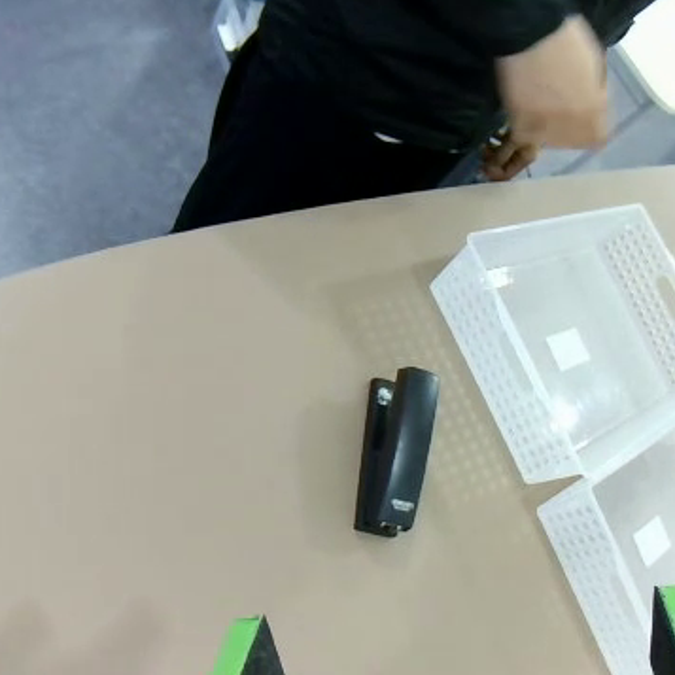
Input: Depth to the table at [133, 450], please.
Output: 411 millimetres
Input: How much length does the stapler at [398, 454] have?
Output: 116 millimetres
Input: I want to know how far the table at [133, 450] is from the stapler at [398, 454].
Output: 174 millimetres
